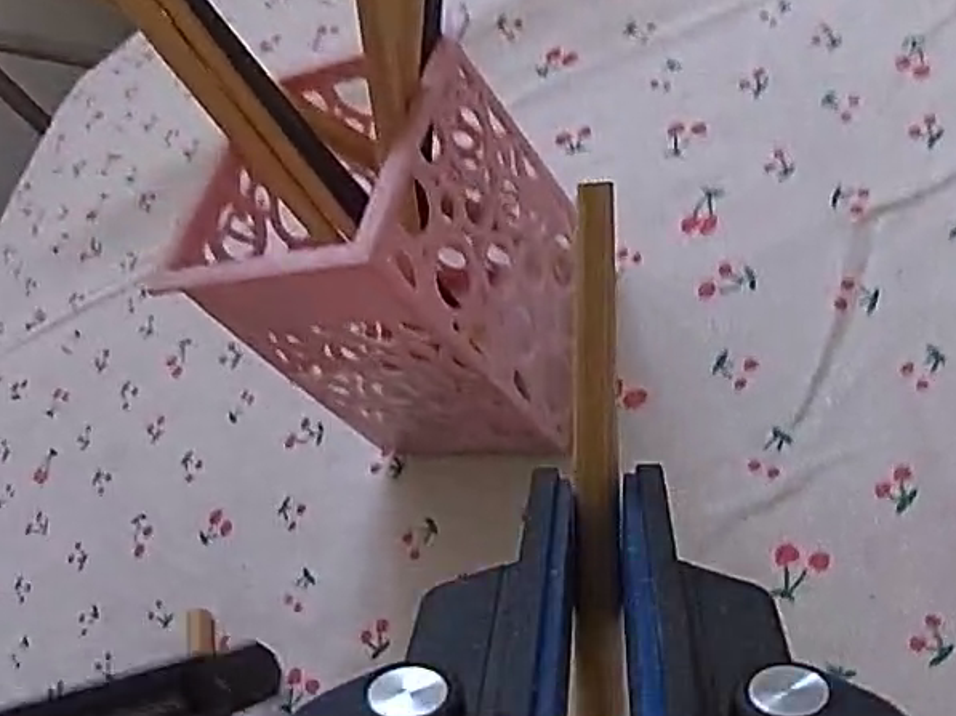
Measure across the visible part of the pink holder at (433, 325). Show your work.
Physical size ≈ 9.5 cm
Edge pixels: (322, 403), (516, 128)
Apparent size = √((516 − 322)² + (403 − 128)²) = 337 px
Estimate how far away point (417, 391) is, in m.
0.260
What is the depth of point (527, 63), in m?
0.384
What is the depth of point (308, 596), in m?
0.284
